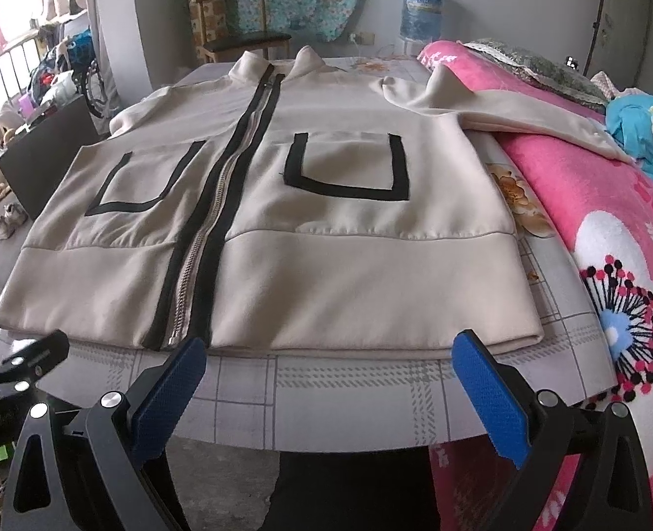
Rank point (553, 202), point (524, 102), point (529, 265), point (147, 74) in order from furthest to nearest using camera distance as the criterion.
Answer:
point (147, 74)
point (524, 102)
point (553, 202)
point (529, 265)

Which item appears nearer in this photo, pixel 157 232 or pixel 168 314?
pixel 168 314

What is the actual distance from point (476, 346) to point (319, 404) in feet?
0.322

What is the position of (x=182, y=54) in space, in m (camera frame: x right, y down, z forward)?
(-0.933, -1.347, 1.435)

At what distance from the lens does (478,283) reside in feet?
0.637

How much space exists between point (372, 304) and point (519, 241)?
5.59 inches

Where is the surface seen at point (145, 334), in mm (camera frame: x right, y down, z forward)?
(-118, 46, 170)

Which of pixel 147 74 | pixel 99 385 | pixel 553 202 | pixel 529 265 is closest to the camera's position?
pixel 99 385

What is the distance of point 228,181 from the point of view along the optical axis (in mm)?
273

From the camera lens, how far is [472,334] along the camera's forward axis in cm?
10.2

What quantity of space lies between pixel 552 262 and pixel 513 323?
88mm

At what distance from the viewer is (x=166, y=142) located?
0.328m

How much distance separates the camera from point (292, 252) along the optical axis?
21.3cm

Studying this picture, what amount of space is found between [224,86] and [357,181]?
1.154 feet

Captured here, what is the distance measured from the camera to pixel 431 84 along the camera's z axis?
37.7cm

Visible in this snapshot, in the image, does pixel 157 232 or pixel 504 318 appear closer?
pixel 504 318

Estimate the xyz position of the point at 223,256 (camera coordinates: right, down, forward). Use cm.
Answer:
(-7.5, -0.6, 21.3)

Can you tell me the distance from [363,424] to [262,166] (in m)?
0.246

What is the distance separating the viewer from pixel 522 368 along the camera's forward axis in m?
0.155

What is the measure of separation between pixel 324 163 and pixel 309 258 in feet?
0.388

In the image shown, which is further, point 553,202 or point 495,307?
point 553,202

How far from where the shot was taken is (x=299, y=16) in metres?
1.458

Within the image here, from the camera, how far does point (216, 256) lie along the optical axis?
0.699ft
